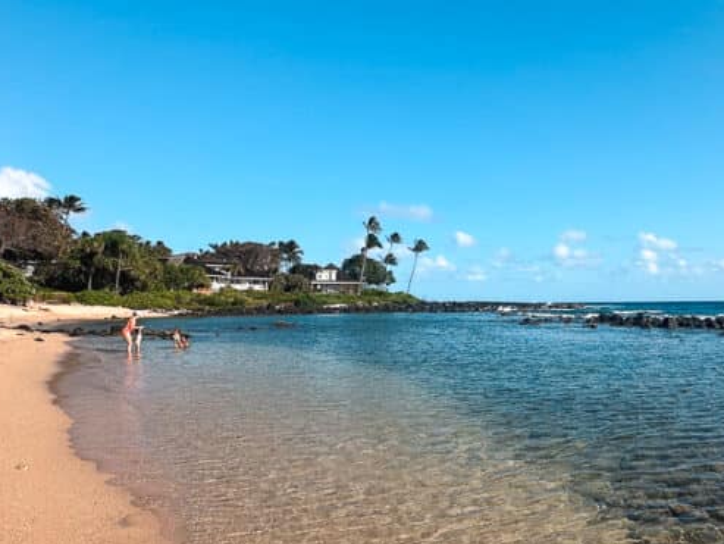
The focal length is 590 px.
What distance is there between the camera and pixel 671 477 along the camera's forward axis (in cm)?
1054

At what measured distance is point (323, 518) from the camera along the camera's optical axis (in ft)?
31.4

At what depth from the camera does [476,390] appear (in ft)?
75.5

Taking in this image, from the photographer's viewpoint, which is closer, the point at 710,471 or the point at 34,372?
the point at 710,471

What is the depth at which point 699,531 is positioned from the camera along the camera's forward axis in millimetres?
8021

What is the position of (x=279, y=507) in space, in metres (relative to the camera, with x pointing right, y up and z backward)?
(-1.26, -4.02, -10.14)

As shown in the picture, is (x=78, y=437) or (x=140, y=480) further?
(x=78, y=437)

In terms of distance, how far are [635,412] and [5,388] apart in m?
20.3

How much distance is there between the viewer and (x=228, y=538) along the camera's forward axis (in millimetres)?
8934

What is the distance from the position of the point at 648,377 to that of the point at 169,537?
22373 mm

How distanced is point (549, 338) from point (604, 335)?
643cm

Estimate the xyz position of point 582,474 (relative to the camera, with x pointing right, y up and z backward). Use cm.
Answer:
(453, -417, -1118)

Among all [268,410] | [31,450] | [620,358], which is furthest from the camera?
[620,358]

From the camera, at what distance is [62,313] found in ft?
236

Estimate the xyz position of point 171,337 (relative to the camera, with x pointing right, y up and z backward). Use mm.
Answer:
(-14361, -5669, -51216)

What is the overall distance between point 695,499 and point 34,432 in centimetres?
1440

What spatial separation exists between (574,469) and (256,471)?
650cm

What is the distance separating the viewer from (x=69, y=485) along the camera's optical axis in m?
11.1

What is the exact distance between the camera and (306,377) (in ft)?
89.5

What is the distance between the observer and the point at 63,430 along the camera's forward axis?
15.9 meters

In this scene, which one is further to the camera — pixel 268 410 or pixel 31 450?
pixel 268 410

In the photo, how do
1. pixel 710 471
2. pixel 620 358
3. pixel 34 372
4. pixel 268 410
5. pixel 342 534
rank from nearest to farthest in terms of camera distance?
pixel 342 534
pixel 710 471
pixel 268 410
pixel 34 372
pixel 620 358

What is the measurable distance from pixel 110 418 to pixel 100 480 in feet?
21.4
